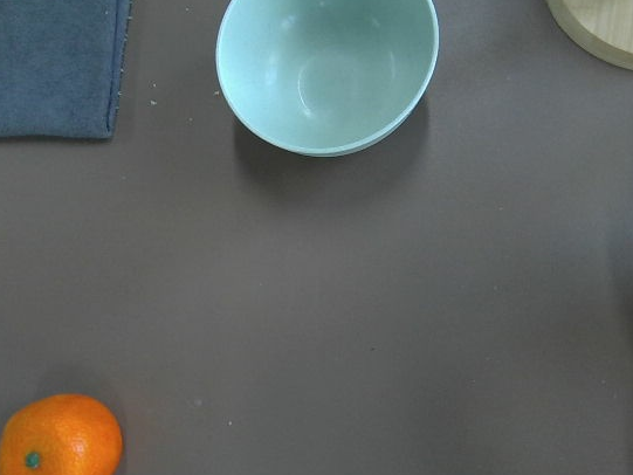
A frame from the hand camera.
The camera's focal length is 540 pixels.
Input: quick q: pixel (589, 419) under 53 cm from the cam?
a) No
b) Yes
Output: b
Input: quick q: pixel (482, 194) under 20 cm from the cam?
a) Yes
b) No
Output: b
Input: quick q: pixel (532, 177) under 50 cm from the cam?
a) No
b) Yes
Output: b
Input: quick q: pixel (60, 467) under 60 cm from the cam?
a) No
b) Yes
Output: b
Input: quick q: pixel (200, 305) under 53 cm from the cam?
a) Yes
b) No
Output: a
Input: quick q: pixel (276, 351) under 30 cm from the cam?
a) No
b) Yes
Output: a
